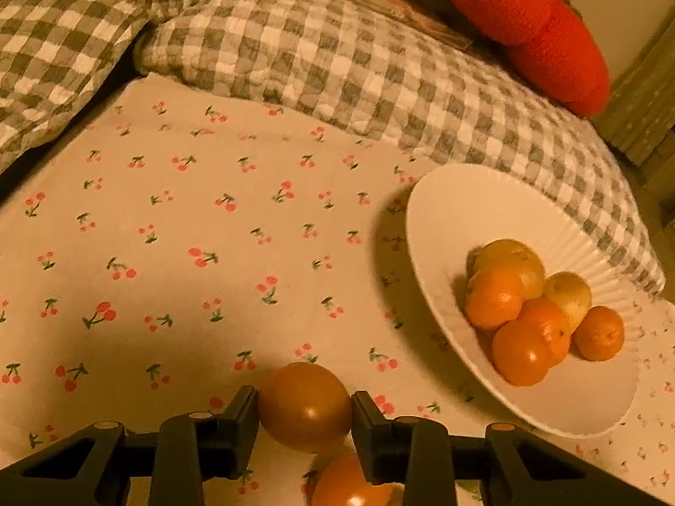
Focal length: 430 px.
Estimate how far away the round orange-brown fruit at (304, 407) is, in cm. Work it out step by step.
Actual size: about 3.2 cm
Endpoints: (304, 362), (304, 453)
Size in the image = 453 - 362 = 91 px
Distance = focal length * actual size / size in the image = 430 * 3.2 / 91 = 15.1 cm
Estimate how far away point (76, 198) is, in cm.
22.7
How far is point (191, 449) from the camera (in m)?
0.086
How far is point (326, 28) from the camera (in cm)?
30.2
